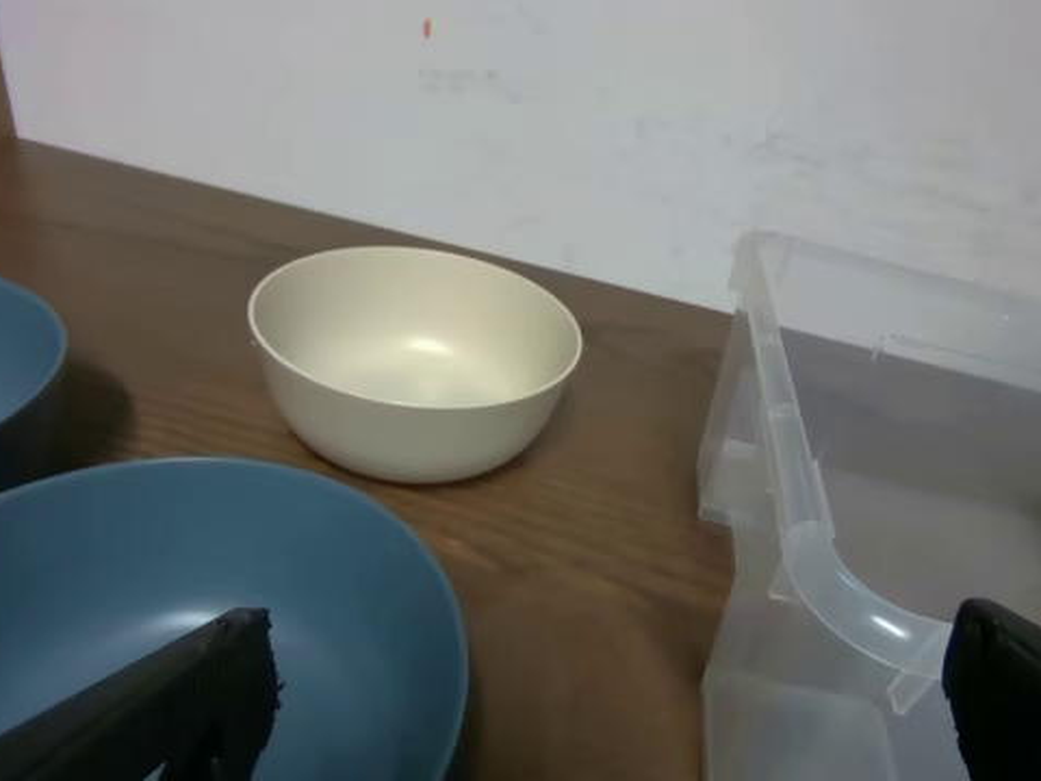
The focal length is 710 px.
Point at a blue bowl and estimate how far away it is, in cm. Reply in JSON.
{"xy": [68, 573], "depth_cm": 24.1}
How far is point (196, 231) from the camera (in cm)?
52.9
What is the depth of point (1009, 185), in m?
0.533
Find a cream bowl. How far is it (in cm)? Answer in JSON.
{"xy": [421, 348], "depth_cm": 43.9}
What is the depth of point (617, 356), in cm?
50.8
